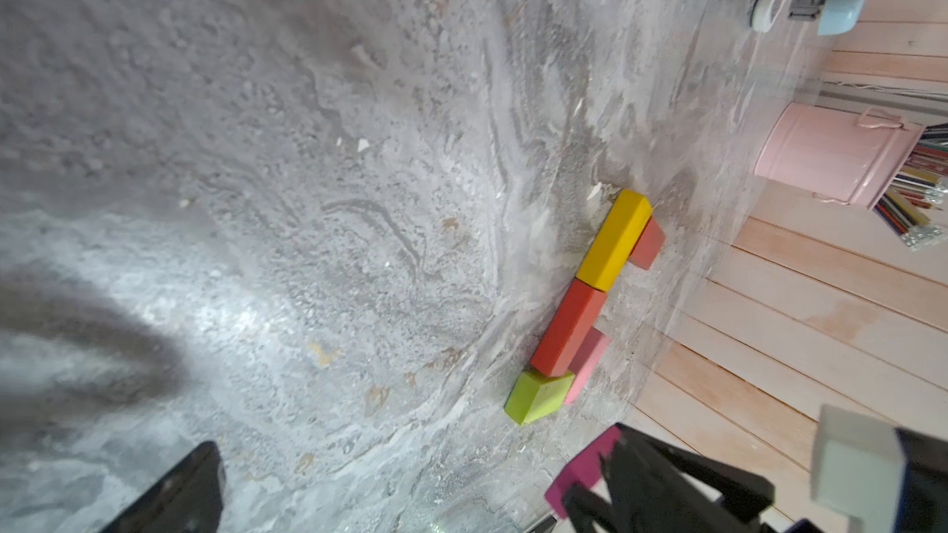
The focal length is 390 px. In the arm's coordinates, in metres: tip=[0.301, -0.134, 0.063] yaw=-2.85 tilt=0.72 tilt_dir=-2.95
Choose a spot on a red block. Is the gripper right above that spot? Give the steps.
Red block: pixel (580, 306)
Spot straight below the gripper: (319, 337)
Offset right in the picture ≈ 0.162 m
Offset up in the picture ≈ -0.070 m (measured in the arm's xy plane; from this camera angle, the point appears above the landing spot)
Picture right, in the arm's axes = (cos(yaw), sin(yaw)) = (cos(-2.85), sin(-2.85)) = (-0.958, -0.287)
Picture up, in the arm's axes = (-sin(yaw), cos(yaw)) = (0.287, -0.958)
Move = offset right × picture right + offset up × picture up = 0.162 × (-0.958, -0.287) + (-0.070) × (0.287, -0.958) = (-0.175, 0.021) m
New position = tip + move = (0.301, -0.134) + (-0.175, 0.021) = (0.126, -0.113) m
Length of the move = √((-0.175)² + 0.021²) = 0.176 m
Lined up (within 0.02 m)? 0.176 ≥ 0.02, so no
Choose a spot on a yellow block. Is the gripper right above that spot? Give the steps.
Yellow block: pixel (631, 211)
Spot straight below the gripper: (319, 337)
Offset right in the picture ≈ 0.196 m
Offset up in the picture ≈ -0.019 m (measured in the arm's xy plane; from this camera angle, the point appears above the landing spot)
Picture right, in the arm's axes = (cos(yaw), sin(yaw)) = (cos(-2.85), sin(-2.85)) = (-0.958, -0.287)
Picture up, in the arm's axes = (-sin(yaw), cos(yaw)) = (0.287, -0.958)
Move = offset right × picture right + offset up × picture up = 0.196 × (-0.958, -0.287) + (-0.019) × (0.287, -0.958) = (-0.193, -0.038) m
New position = tip + move = (0.301, -0.134) + (-0.193, -0.038) = (0.108, -0.172) m
Length of the move = √((-0.193)² + (-0.038)²) = 0.197 m
Lined up (within 0.02 m)? 0.197 ≥ 0.02, so no
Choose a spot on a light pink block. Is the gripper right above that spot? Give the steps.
Light pink block: pixel (588, 355)
Spot straight below the gripper: (319, 337)
Offset right in the picture ≈ 0.190 m
Offset up in the picture ≈ -0.128 m
Picture right, in the arm's axes = (cos(yaw), sin(yaw)) = (cos(-2.85), sin(-2.85)) = (-0.958, -0.287)
Picture up, in the arm's axes = (-sin(yaw), cos(yaw)) = (0.287, -0.958)
Move = offset right × picture right + offset up × picture up = 0.190 × (-0.958, -0.287) + (-0.128) × (0.287, -0.958) = (-0.219, 0.068) m
New position = tip + move = (0.301, -0.134) + (-0.219, 0.068) = (0.082, -0.066) m
Length of the move = √((-0.219)² + 0.068²) = 0.229 m
Lined up (within 0.02 m)? 0.229 ≥ 0.02, so no
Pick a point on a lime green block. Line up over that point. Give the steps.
Lime green block: pixel (538, 393)
Spot straight below the gripper: (319, 337)
Offset right in the picture ≈ 0.129 m
Offset up in the picture ≈ -0.118 m
Picture right, in the arm's axes = (cos(yaw), sin(yaw)) = (cos(-2.85), sin(-2.85)) = (-0.958, -0.287)
Picture up, in the arm's axes = (-sin(yaw), cos(yaw)) = (0.287, -0.958)
Move = offset right × picture right + offset up × picture up = 0.129 × (-0.958, -0.287) + (-0.118) × (0.287, -0.958) = (-0.157, 0.076) m
New position = tip + move = (0.301, -0.134) + (-0.157, 0.076) = (0.144, -0.058) m
Length of the move = √((-0.157)² + 0.076²) = 0.174 m
Lined up already (within 0.02 m)? 0.174 ≥ 0.02, so no
